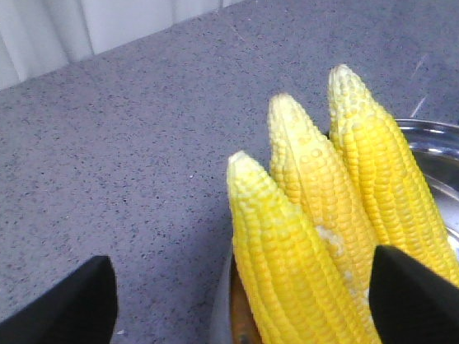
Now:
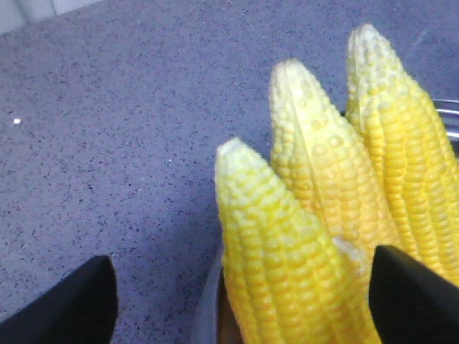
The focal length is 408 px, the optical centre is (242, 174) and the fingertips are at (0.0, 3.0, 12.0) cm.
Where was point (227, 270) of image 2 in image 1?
[235, 247]
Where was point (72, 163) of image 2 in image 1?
[110, 180]
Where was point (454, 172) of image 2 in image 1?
[415, 176]
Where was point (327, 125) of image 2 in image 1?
[310, 141]
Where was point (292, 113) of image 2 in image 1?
[284, 133]
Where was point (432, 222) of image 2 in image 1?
[398, 216]
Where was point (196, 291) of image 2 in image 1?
[214, 287]
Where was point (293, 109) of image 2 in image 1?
[285, 129]
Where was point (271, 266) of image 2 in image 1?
[266, 240]
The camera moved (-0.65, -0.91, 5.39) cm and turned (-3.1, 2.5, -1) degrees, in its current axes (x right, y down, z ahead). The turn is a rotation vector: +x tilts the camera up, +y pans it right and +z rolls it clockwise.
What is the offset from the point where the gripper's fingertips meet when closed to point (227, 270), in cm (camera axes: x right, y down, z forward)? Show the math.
Match in image 1: (235, 247)
Lens distortion: small
With the camera's turn undone = (235, 247) rotated by (3.1, -2.5, 1) degrees = (216, 224)
Parallax in y = 224 - 270 = -46 px
Pixels from centre = 224 - 174 = 50 px
Depth = (focal length * move down - pixels from centre * move ahead) / parallax = (408 * (-0.91) - 50 * 5.39) / (-46) = (-371.28 - 269.5) / (-46) = -640.78 / (-46) = 13.9 cm
Right of the camera = (x - centre x) * depth / focal length = (227 - 242) * 13.9 / 408 = -0.5 cm
Down from the camera = (y - centre y) * depth / focal length = (270 - 174) * 13.9 / 408 = 3.3 cm
Offset = (right, down, depth) - fingertips = (-0.5, 3.3, 13.9) - (0.0, 3.0, 12.0) = (-0.5, 0.3, 1.9) cm
Between the fingers? no
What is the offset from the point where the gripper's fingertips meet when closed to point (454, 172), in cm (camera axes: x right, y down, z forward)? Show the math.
Match in image 1: (415, 176)
Lens distortion: small
With the camera's turn undone = (415, 176) rotated by (3.1, -2.5, 1) degrees = (395, 157)
Parallax in x = 395 - 454 = -59 px
Pixels from centre = 395 - 242 = 153 px
Depth = (focal length * move right - pixels from centre * move ahead) / parallax = (408 * (-0.65) - 153 * 5.39) / (-59) = (-265.2 - 824.67) / (-59) = -1089.87 / (-59) = 18.5 cm
Right of the camera = (x - centre x) * depth / focal length = (454 - 242) * 18.5 / 408 = 9.6 cm
Down from the camera = (y - centre y) * depth / focal length = (172 - 174) * 18.5 / 408 = -0.1 cm
Offset = (right, down, depth) - fingertips = (9.6, -0.1, 18.5) - (0.0, 3.0, 12.0) = (9.6, -3.1, 6.5) cm
Between the fingers? no
